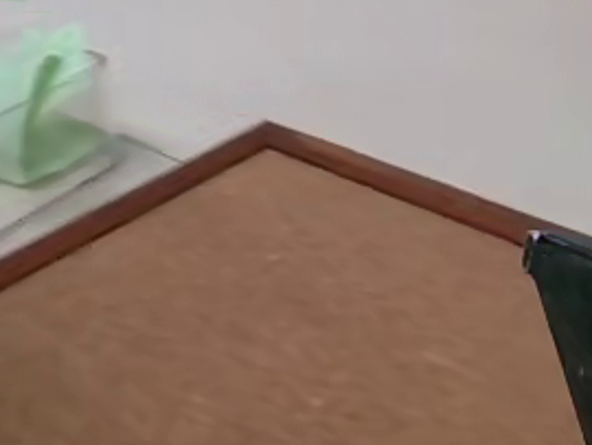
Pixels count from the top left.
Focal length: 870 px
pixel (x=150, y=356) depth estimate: 0.283m.
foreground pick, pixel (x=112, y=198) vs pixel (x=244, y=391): Pixel (x=244, y=391).
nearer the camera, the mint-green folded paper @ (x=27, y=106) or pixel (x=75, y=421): Pixel (x=75, y=421).
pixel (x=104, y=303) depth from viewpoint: 0.309m.
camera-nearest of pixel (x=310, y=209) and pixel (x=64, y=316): Pixel (x=64, y=316).
